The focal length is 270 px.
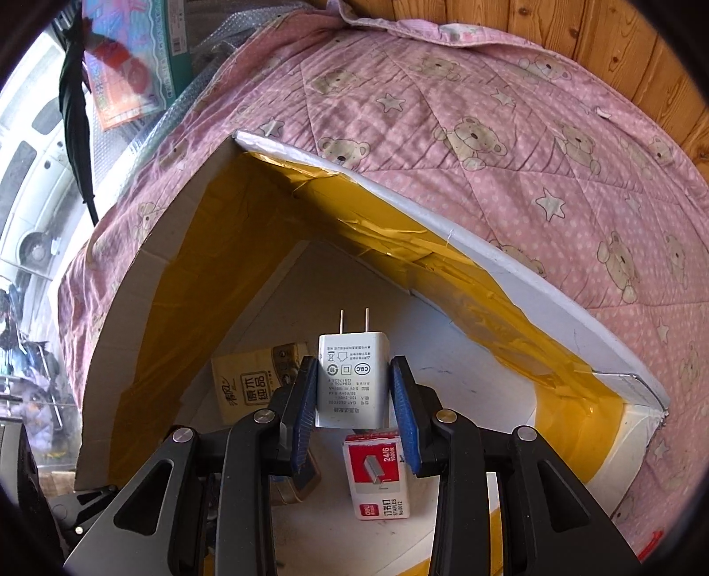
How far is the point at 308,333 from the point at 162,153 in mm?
384

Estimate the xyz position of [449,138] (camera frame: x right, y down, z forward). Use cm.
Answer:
(8.8, -14.0, 20.5)

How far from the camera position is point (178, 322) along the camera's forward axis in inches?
5.77

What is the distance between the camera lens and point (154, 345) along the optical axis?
0.452 feet

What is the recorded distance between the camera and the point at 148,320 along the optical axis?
0.13 meters

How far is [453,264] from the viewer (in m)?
0.09

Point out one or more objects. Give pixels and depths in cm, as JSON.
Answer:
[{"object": "charger", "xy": [352, 381], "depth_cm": 10.9}, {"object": "tissue pack", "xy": [257, 381], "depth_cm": 17.2}, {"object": "white cardboard box", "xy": [533, 301], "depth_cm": 7.1}]

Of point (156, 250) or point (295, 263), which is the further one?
point (295, 263)

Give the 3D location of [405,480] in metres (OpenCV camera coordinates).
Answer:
(0.034, 0.116, 0.140)

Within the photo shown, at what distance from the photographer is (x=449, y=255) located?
8.5 centimetres

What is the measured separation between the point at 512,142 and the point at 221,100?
400 millimetres

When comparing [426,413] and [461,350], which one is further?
[461,350]

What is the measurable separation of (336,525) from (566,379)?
0.19 meters

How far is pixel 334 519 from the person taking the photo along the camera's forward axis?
0.16 meters

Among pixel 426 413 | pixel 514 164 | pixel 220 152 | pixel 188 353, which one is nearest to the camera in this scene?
pixel 426 413

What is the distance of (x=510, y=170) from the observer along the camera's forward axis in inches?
7.43

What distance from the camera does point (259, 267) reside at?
18.5 centimetres

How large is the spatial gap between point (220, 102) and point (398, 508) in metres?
0.52
